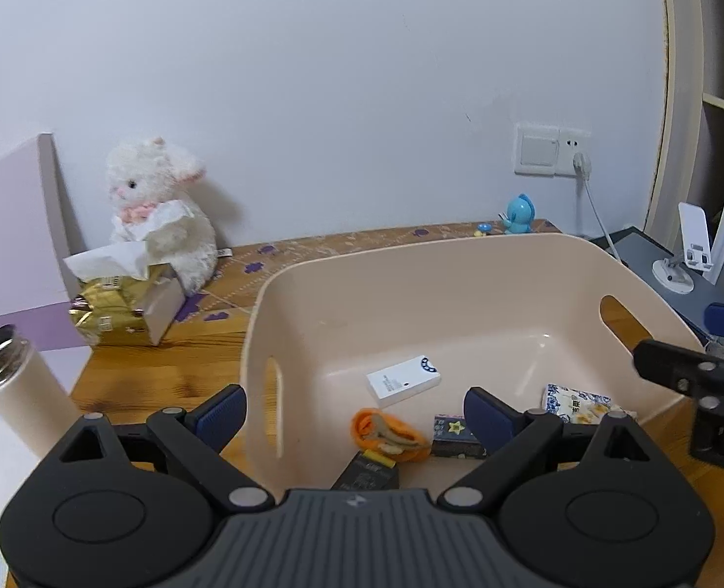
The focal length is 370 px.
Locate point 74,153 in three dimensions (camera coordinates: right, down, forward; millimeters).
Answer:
(-483, -241, 441)

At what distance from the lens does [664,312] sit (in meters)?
0.211

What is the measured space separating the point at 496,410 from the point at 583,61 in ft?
2.187

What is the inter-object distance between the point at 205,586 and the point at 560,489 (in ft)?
0.207

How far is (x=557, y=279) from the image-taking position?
12.75 inches

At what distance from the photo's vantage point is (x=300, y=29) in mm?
414

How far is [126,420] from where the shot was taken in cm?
29.8

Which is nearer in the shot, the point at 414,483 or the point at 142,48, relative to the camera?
the point at 414,483

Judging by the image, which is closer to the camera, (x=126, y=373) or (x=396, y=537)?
(x=396, y=537)

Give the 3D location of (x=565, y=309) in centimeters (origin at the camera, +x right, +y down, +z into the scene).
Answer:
(20.7, 1.5, 33.1)

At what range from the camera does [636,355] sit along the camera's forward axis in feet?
0.427

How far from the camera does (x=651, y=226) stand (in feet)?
2.127

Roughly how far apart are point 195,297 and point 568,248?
1.517ft

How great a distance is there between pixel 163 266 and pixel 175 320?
0.238 ft

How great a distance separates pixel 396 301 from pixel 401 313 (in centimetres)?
1.5

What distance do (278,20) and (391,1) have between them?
16.3cm

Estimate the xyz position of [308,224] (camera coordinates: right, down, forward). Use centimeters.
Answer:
(-8.8, -11.5, 59.2)

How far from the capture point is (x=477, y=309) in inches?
13.35

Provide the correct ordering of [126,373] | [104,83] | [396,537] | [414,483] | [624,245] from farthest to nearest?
[624,245], [104,83], [126,373], [414,483], [396,537]

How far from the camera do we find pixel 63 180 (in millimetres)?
460

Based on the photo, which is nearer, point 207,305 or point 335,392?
point 335,392

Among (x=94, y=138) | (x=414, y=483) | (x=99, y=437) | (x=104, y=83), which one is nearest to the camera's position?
(x=99, y=437)

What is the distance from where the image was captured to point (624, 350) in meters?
0.259
